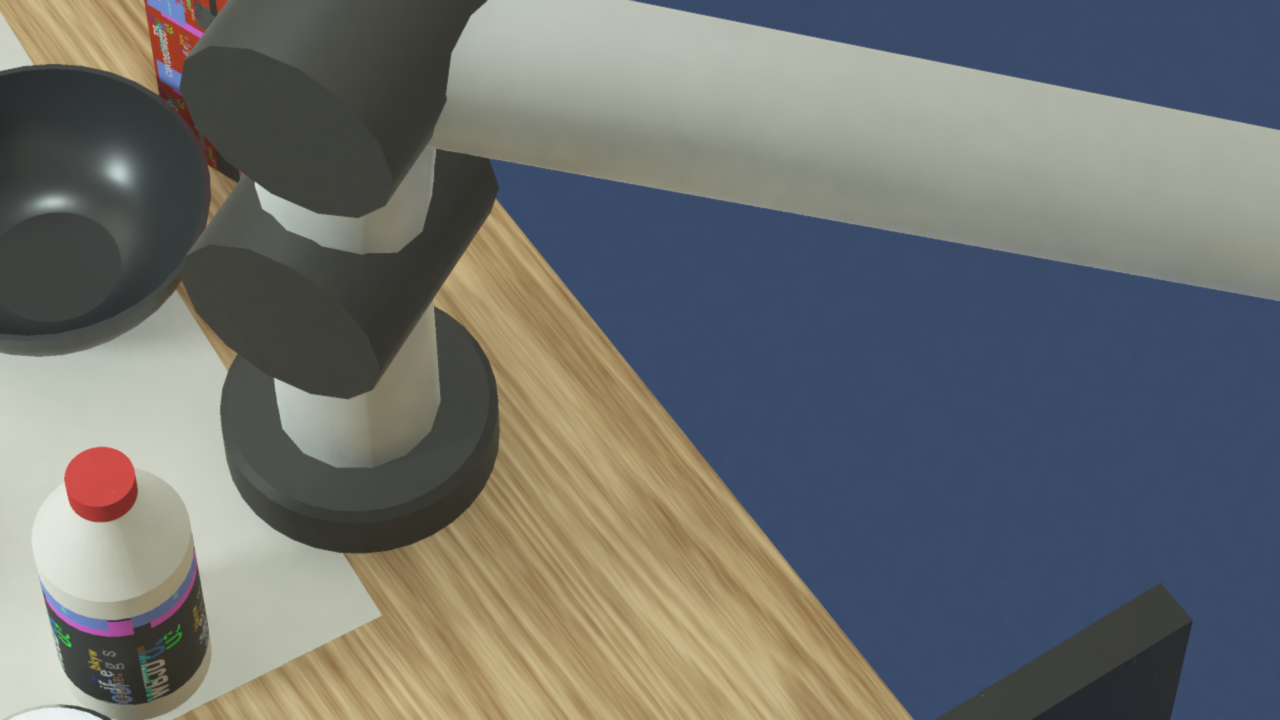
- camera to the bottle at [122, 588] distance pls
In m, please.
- Roughly 1.77m
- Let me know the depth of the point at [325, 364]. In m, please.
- Roughly 1.79m
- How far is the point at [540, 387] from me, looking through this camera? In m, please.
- Roughly 1.96m
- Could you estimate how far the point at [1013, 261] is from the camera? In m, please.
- Roughly 3.10m
